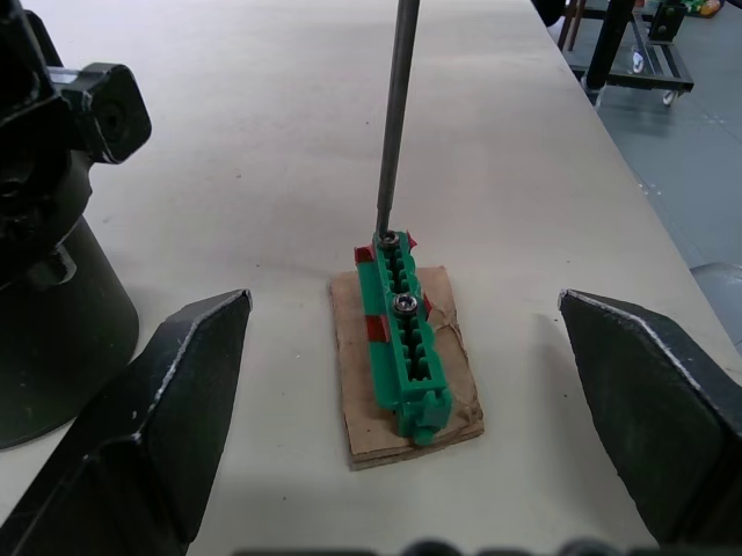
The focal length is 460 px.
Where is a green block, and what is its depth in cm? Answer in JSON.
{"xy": [410, 387], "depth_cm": 8.2}
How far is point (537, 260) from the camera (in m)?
0.127
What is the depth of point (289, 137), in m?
0.176
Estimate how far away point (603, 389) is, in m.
0.084
